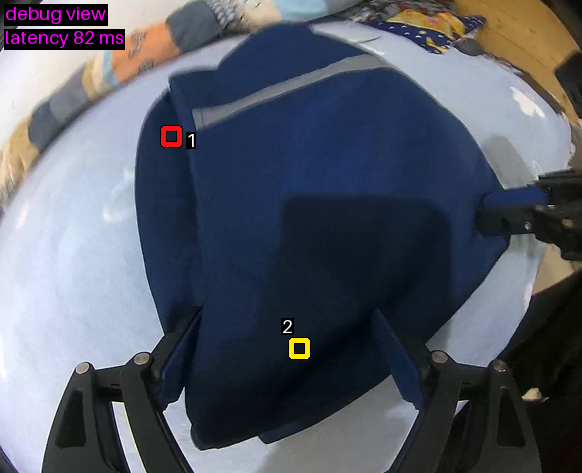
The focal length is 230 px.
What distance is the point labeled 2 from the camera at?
3.8 inches.

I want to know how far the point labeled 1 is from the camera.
6.1 inches.

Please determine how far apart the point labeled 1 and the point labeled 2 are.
6.8 inches.

